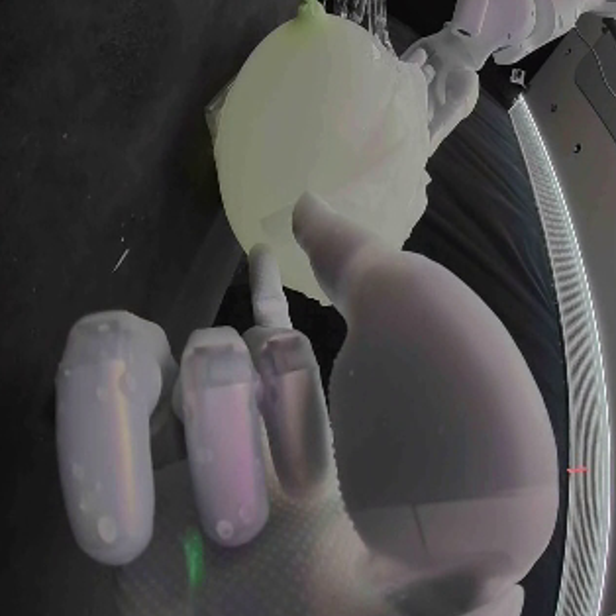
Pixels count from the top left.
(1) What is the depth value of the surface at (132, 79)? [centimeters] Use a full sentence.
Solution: In this image, the depth of the surface at (132, 79) is roughly 8.3 centimeters.
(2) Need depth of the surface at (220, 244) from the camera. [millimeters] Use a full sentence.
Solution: Seen from the camera, the surface at (220, 244) lies at a depth of 296 millimeters.
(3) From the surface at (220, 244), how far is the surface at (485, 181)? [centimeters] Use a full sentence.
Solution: The estimated distance from the surface at (485, 181) to the surface at (220, 244) is 156.8 centimeters.
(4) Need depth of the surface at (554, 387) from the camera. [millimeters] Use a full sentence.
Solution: From the viewpoint of this photo, the surface at (554, 387) is 948 millimeters away.
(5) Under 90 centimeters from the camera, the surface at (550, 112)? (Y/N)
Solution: N
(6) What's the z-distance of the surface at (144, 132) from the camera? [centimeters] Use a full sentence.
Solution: Measured from the camera, the surface at (144, 132) is 10.7 centimeters away.
